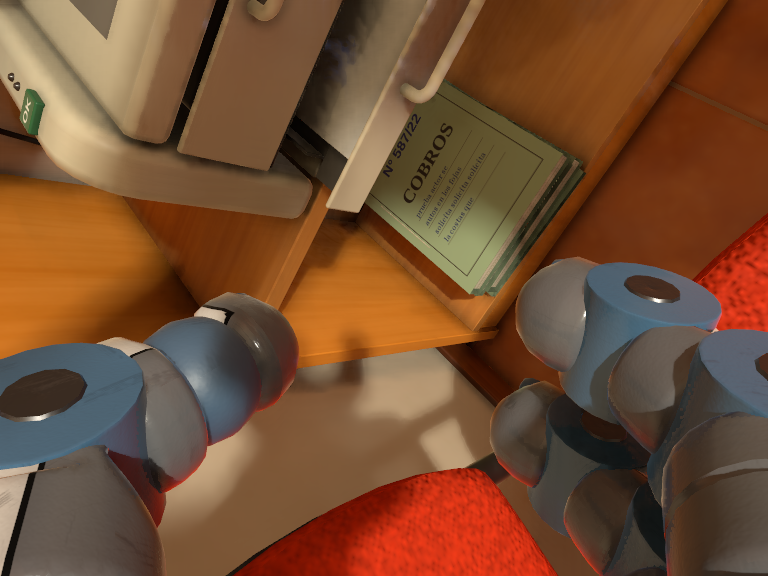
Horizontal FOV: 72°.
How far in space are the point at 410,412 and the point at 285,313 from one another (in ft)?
0.746

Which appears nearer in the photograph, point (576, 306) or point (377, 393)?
point (576, 306)

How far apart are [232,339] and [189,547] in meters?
0.403

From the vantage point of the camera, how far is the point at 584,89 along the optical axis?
75.2cm

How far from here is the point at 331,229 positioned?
37.09 inches

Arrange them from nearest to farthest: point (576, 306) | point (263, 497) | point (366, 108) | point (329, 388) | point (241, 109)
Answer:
point (576, 306) < point (241, 109) < point (366, 108) < point (263, 497) < point (329, 388)

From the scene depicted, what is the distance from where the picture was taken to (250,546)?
450mm

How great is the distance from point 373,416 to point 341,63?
43.5 cm

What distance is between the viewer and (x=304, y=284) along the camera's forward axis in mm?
721

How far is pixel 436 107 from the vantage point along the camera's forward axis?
0.800 meters

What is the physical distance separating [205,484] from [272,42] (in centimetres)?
37.2

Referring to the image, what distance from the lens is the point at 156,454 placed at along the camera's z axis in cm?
8.1

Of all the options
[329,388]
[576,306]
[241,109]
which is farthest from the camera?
[329,388]

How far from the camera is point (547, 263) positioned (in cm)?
87.8

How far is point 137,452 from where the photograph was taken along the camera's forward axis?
0.078 m

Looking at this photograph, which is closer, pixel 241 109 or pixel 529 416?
pixel 529 416

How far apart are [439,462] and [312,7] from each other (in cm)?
53.1

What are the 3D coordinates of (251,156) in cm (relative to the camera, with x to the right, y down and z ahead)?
(-9.3, -9.2, 37.3)

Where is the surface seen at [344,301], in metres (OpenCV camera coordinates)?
(-0.055, 0.019, 0.737)

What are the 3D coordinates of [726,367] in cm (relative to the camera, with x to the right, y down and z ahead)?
(4.4, 1.0, 6.9)

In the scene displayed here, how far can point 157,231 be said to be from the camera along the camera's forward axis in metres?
0.619

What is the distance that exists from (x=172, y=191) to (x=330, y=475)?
344 millimetres
